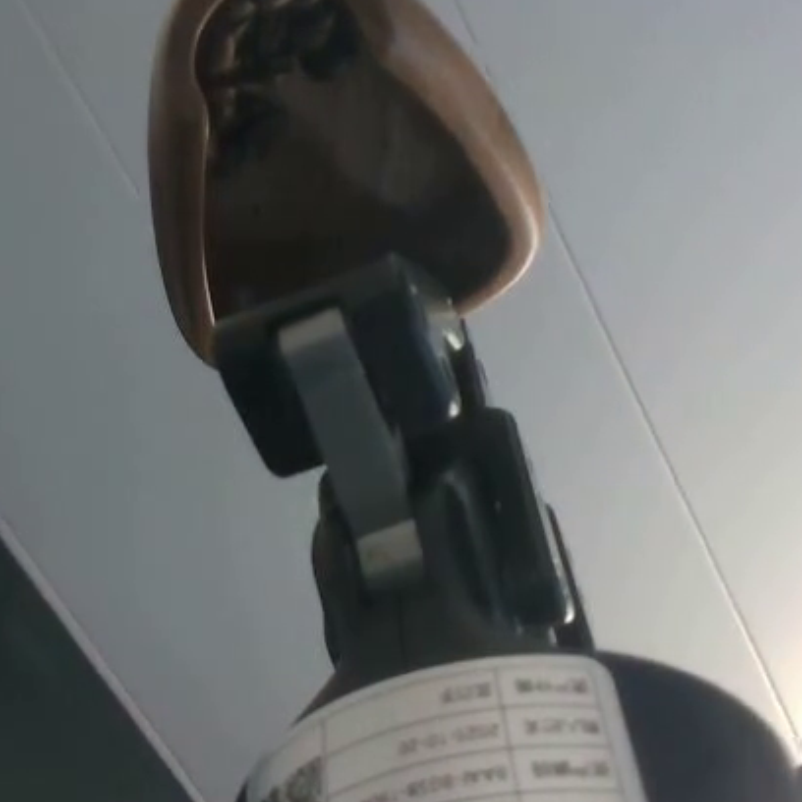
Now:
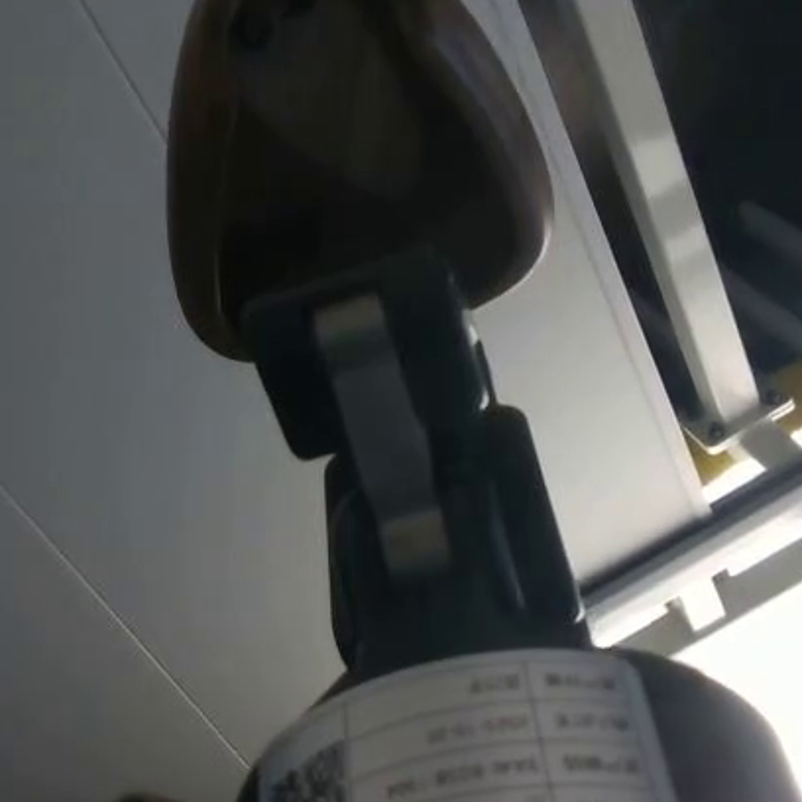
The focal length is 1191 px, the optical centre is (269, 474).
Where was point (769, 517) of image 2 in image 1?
out of view
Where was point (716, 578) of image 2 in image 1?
out of view
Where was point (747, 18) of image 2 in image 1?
out of view
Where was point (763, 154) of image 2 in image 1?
out of view
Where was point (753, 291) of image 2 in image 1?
out of view
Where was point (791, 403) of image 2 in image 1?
out of view
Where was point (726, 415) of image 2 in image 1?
out of view
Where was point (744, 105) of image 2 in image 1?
out of view
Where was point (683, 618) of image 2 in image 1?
out of view
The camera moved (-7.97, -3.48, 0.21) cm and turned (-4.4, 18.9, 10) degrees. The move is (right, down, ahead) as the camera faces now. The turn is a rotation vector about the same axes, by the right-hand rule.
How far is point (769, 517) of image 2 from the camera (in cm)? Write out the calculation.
In image 1: out of view, so can't triangulate
Depth ≈ 198.2 cm
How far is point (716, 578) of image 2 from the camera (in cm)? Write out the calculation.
In image 1: out of view, so can't triangulate
Depth ≈ 213.3 cm
